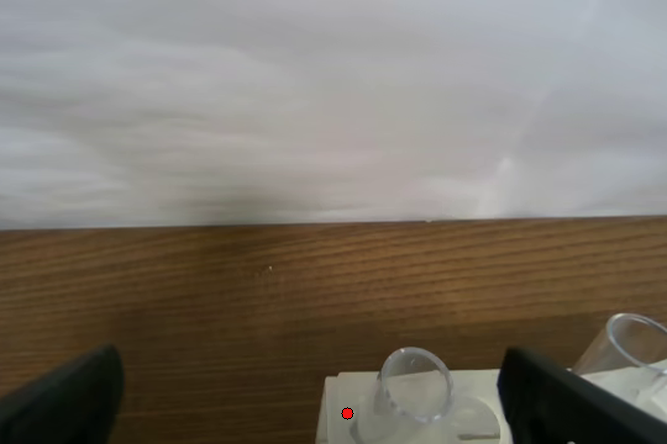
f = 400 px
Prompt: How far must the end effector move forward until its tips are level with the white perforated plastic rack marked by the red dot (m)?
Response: approx. 0.017 meters

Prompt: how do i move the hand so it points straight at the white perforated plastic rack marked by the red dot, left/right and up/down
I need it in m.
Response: right 0.011 meters, down 0.036 meters

